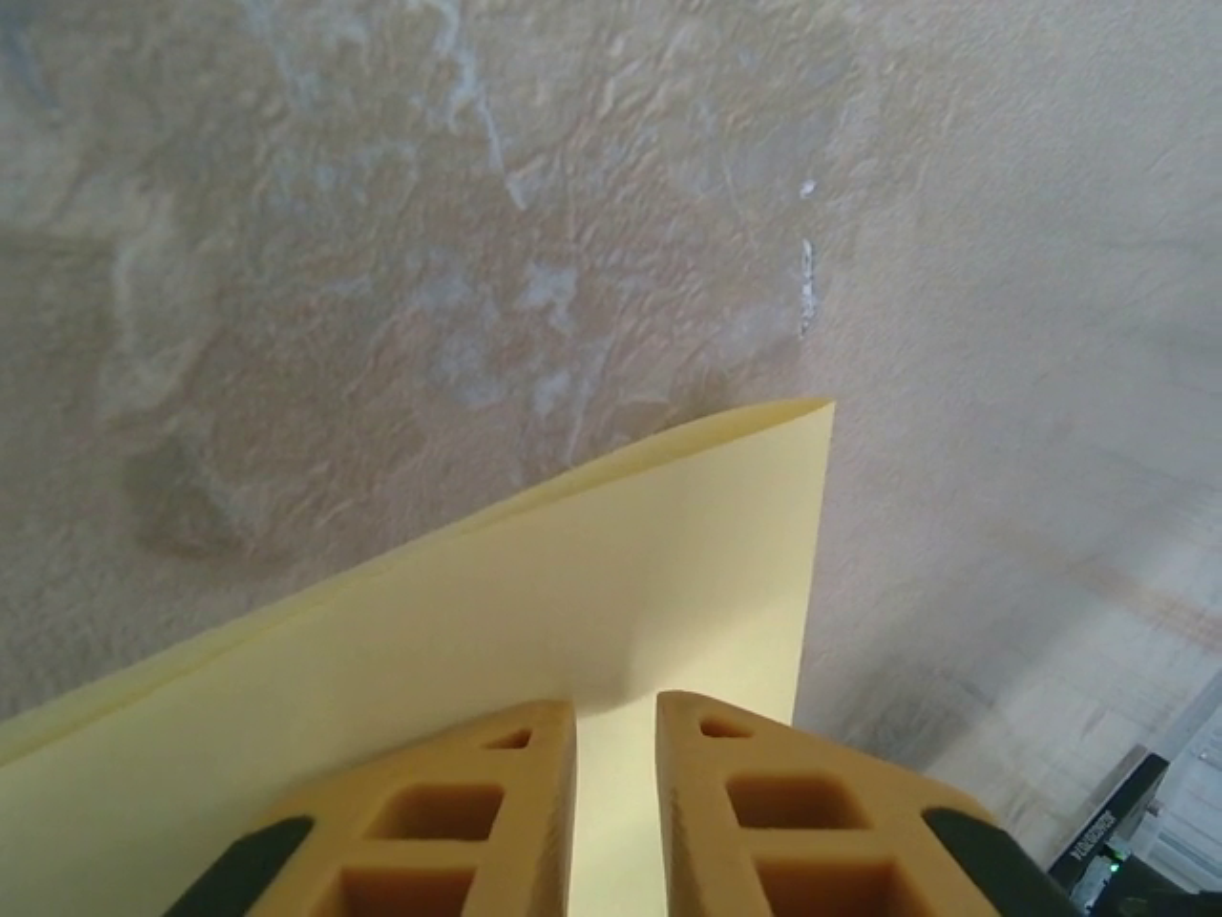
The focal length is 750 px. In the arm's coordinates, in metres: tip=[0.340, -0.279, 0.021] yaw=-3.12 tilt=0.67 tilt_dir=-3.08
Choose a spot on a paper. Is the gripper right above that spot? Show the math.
Paper: pixel (642, 574)
Going straight down, the gripper lands at: (597, 714)
Offset right in the picture ~ 0.006 m
Offset up in the picture ~ 0.019 m
Picture right, in the arm's axes = (cos(yaw), sin(yaw)) = (cos(-3.12), sin(-3.12)) = (-1.000, -0.022)
Picture up, in the arm's axes = (-sin(yaw), cos(yaw)) = (0.022, -1.000)
Move = offset right * picture right + offset up * picture up = 0.006 * (-1.000, -0.022) + 0.019 * (0.022, -1.000) = (-0.006, -0.019) m
New position = tip + move = (0.340, -0.279) + (-0.006, -0.019) = (0.334, -0.298) m
Distance to move = sqrt((-0.006)**2 + (-0.019)**2) = 0.01992 m
Lined up (within 0.02 m)? 0.01992 < 0.02, so yes
